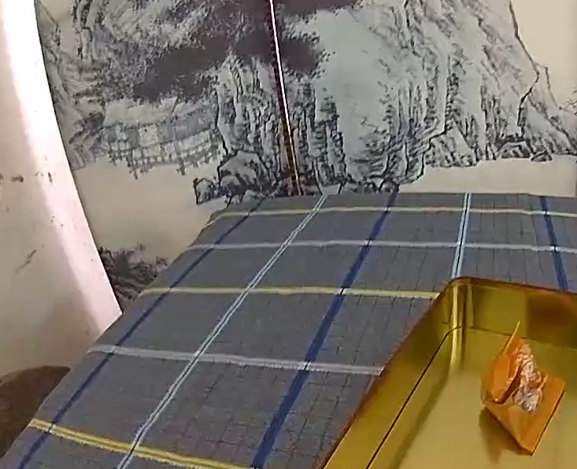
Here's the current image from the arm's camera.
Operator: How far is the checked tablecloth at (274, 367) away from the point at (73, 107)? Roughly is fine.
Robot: About 794mm, straight-line.
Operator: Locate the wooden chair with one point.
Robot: This photo doesn't show any wooden chair.
